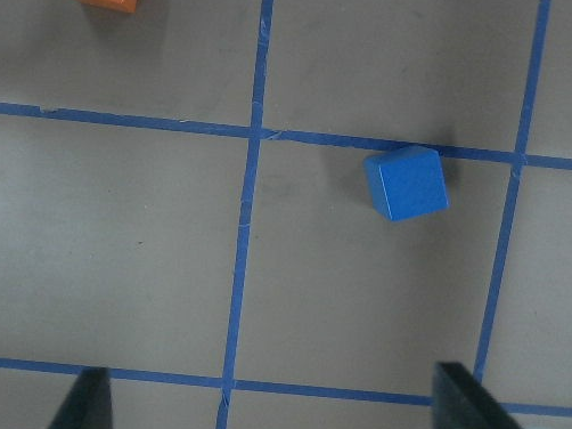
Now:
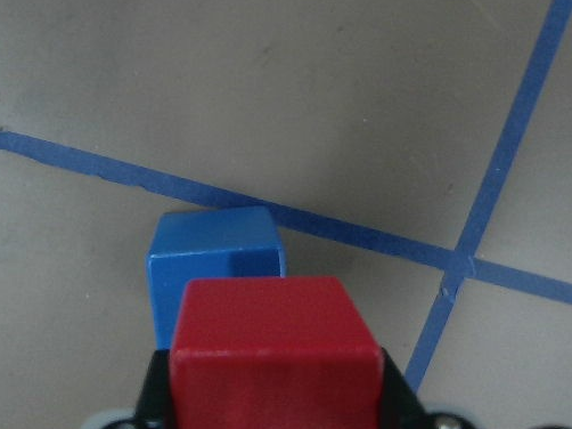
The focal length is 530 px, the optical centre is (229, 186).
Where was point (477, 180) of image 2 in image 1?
[518, 114]
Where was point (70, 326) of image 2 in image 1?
[324, 225]
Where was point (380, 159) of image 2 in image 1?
[467, 112]
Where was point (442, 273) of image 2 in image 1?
[510, 165]
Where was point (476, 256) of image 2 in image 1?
[526, 153]
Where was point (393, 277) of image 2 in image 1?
[486, 172]
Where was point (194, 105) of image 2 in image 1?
[373, 102]
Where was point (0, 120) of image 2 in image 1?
[283, 125]
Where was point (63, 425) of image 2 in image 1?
[325, 282]
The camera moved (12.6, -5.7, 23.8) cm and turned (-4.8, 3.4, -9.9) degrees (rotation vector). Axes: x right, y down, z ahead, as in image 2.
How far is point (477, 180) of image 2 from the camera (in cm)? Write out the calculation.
Match in image 1: (518, 114)
Lens distortion: small
Without the rotation = (518, 114) rotated by (4.8, -3.4, 9.9) degrees = (493, 119)
Parallax in y = 119 - 180 = -61 px
Pixels from centre = 119 - 186 = -67 px
Depth = (focal length · move down - pixels from centre · move ahead) / parallax = (530 · (-5.7) - (-67) · 23.8) / (-61) = (-3021 - (-1594.6)) / (-61) = -1426.4 / (-61) = 23.4 cm
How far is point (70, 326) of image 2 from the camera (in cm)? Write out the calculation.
Match in image 1: (324, 225)
Lens distortion: small
Without the rotation = (324, 225) rotated by (4.8, -3.4, 9.9) degrees = (287, 193)
Parallax in x = 287 - 70 = 217 px
Pixels from centre = 287 - 229 = 58 px
Depth = (focal length · move right - pixels from centre · move ahead) / parallax = (530 · 12.6 - 58 · 23.8) / 217 = (6678 - 1380.4) / 217 = 5297.6 / 217 = 24.4 cm
